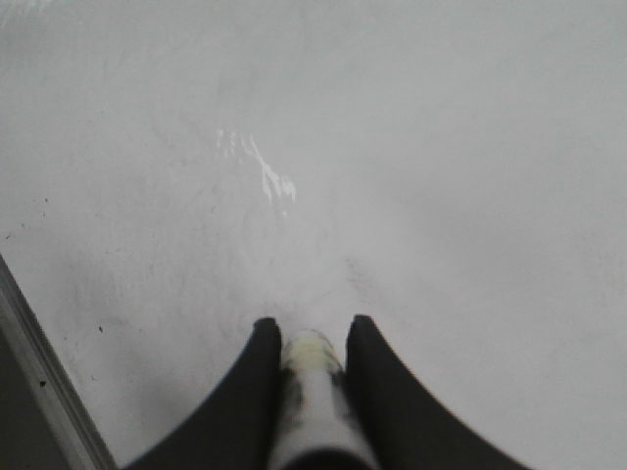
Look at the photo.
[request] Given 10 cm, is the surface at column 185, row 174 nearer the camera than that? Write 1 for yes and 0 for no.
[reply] 0
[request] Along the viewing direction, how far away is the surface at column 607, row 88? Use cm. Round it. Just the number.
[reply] 18
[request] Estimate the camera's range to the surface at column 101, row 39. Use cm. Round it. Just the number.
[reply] 28
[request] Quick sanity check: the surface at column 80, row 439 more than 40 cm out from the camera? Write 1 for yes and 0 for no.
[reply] 0
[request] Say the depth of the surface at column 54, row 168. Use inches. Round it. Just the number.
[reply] 11
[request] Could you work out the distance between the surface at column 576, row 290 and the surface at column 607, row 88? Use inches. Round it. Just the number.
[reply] 3
